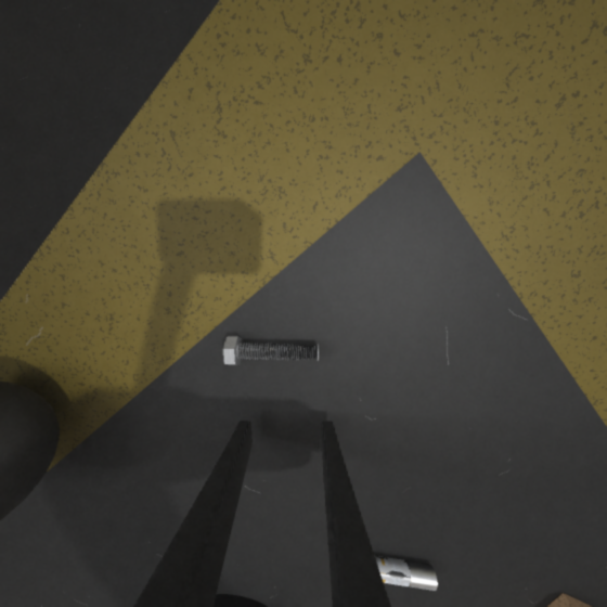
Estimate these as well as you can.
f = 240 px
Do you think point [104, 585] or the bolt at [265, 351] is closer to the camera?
the bolt at [265, 351]

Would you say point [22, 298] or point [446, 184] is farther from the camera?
point [22, 298]

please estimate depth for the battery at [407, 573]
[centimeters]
14.0cm

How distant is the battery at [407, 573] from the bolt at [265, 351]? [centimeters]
15.6cm

